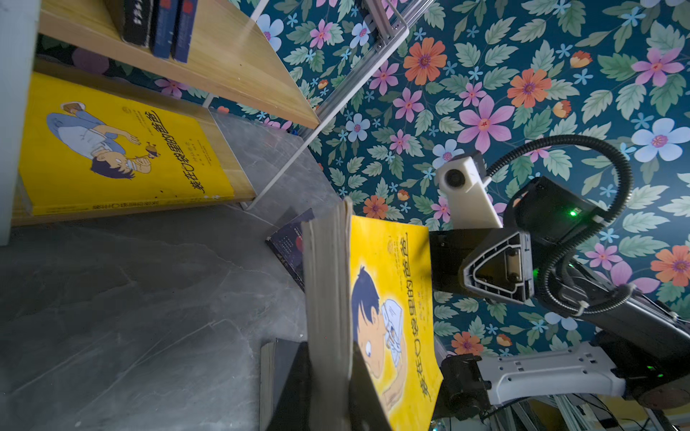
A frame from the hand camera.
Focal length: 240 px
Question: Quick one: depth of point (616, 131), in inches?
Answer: 22.0 inches

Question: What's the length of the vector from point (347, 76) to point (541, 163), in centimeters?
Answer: 60.6 centimeters

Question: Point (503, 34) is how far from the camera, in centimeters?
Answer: 62.4 centimeters

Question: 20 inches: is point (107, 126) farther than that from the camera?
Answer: no

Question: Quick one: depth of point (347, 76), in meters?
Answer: 0.794 meters

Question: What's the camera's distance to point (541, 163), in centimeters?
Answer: 62.6 centimeters

